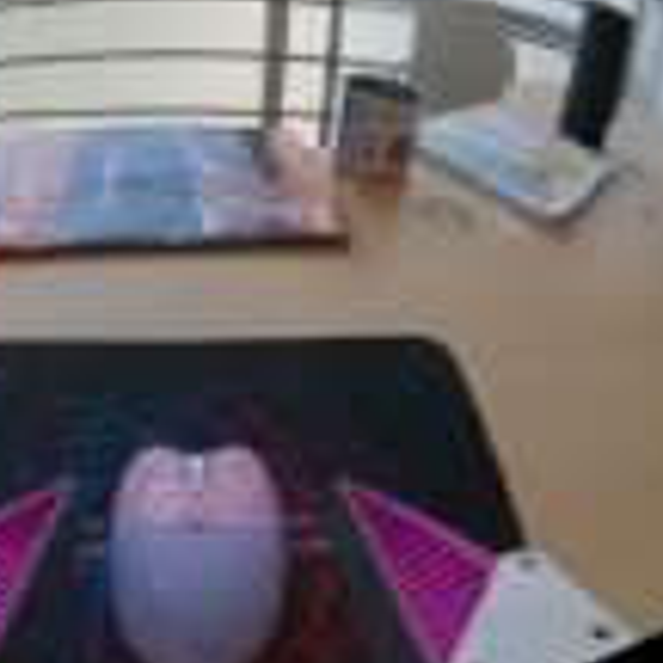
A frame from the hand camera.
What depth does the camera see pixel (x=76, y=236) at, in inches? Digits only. 13.1
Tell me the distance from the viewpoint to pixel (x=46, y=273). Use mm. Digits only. 309
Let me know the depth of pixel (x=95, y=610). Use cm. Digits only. 17.4
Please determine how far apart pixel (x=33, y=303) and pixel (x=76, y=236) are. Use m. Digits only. 0.066
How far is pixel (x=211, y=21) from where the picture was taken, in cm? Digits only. 149.8
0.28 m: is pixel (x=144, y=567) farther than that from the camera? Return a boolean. False
